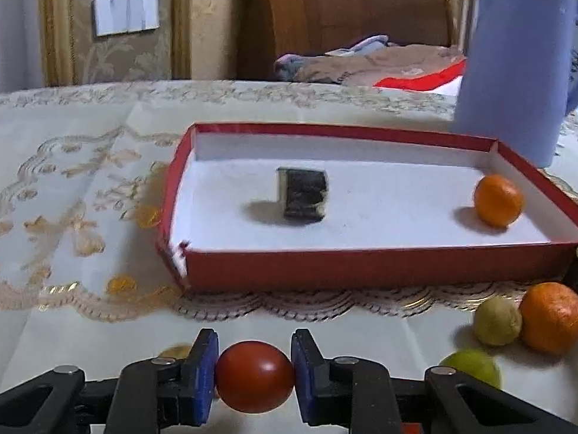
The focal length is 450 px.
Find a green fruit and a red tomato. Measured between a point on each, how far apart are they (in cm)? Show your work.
Green fruit: pixel (480, 364), depth ≈ 17.0 cm
Red tomato: pixel (253, 372), depth ≈ 13.3 cm
Offset across the image ≈ 10.0 cm
Depth offset = 17.0 − 13.3 = 3.7 cm
Distance = √(offset across the image² + depth offset²) = √(10.0² + 3.7²) = 10.7 cm
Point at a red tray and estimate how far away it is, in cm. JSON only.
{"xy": [400, 223], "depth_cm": 32.4}
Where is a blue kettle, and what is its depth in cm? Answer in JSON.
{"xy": [516, 95], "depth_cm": 44.1}
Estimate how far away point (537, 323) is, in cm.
20.7
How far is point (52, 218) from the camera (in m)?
0.310
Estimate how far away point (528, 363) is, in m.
0.206
